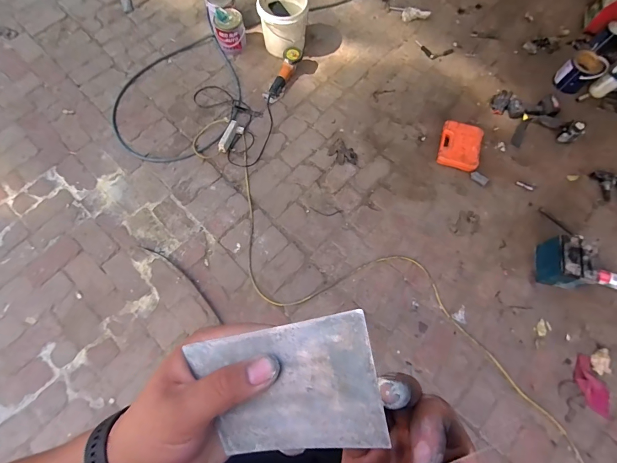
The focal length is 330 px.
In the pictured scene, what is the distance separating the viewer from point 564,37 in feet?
6.261

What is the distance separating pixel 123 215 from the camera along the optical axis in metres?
1.566

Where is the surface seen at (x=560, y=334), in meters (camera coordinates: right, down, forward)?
(1.047, 0.429, 1.394)

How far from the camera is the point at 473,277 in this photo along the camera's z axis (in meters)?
1.475

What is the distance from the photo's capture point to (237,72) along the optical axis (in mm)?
1807

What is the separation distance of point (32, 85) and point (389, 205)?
6.352 ft

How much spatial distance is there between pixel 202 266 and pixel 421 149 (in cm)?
119.5

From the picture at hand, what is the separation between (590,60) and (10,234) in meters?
2.963

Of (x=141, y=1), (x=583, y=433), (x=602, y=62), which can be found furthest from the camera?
(x=141, y=1)

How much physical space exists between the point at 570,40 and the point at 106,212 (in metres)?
2.646

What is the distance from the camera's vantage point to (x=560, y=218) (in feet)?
5.036

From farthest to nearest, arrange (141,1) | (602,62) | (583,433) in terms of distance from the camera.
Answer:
(141,1)
(602,62)
(583,433)

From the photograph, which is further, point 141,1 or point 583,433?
point 141,1

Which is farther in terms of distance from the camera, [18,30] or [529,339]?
[18,30]

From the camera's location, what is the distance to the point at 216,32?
172.1 centimetres

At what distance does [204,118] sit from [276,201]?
59.3 centimetres

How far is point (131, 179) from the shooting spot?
1624mm

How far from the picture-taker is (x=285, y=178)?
1.607m

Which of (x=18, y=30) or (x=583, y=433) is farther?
(x=18, y=30)

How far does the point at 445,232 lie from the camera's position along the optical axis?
153.1 centimetres

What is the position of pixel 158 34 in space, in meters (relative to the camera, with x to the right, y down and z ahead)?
(-0.835, -1.090, 1.857)

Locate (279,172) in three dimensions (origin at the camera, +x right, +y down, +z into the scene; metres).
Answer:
(-0.139, -0.286, 1.619)

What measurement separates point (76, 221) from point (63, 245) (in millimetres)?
122
